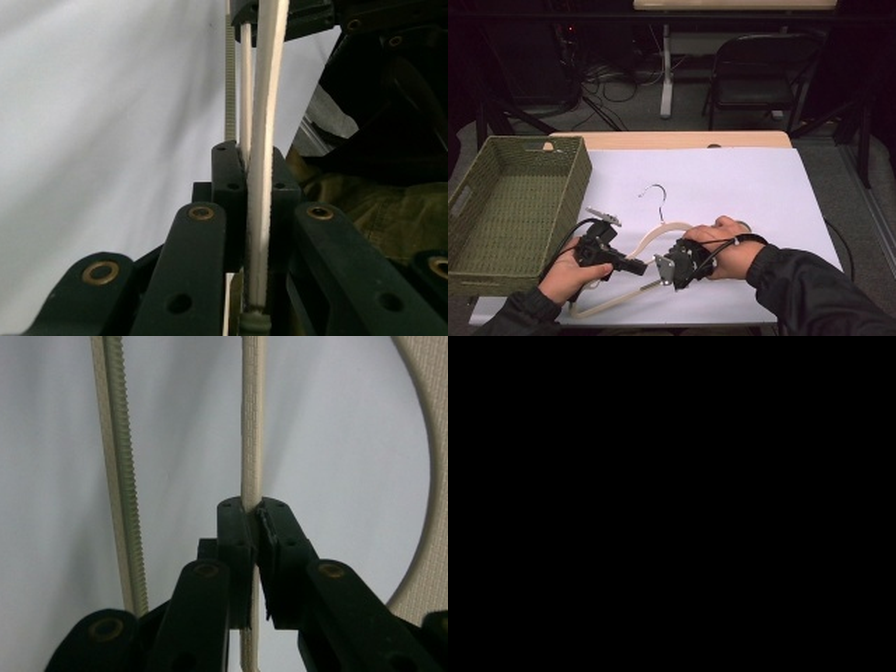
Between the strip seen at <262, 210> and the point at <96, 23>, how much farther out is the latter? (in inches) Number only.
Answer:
4.5
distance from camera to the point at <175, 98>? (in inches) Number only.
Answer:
8.5
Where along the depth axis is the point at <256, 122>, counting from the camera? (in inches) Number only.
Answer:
2.8
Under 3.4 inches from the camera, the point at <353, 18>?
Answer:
No
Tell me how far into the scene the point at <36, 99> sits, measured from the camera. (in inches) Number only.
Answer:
6.2
